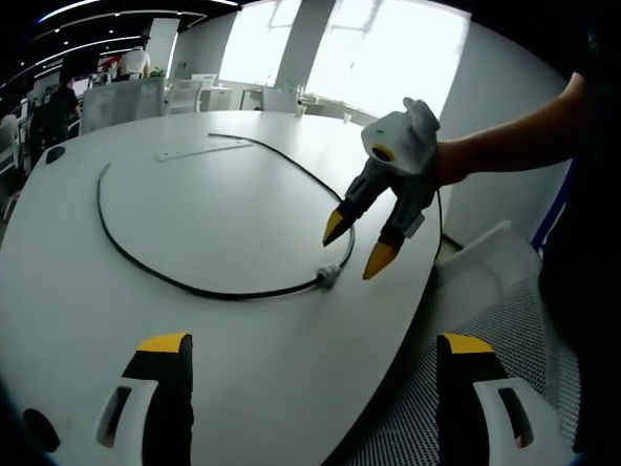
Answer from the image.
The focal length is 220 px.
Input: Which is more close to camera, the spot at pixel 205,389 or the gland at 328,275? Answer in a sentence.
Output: Between the gland at 328,275 and the spot at pixel 205,389, the nearer to the camera turns out to be the spot at pixel 205,389.
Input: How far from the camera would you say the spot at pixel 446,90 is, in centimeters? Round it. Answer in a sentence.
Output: The z-distance from the camera to the spot at pixel 446,90 is 174 cm.
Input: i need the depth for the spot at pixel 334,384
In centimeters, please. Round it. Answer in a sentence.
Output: The spot at pixel 334,384 sits 17 cm from the camera.
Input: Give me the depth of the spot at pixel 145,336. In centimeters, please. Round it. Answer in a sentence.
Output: The spot at pixel 145,336 sits 15 cm from the camera.
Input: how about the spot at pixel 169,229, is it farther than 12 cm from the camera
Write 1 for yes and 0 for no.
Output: 1
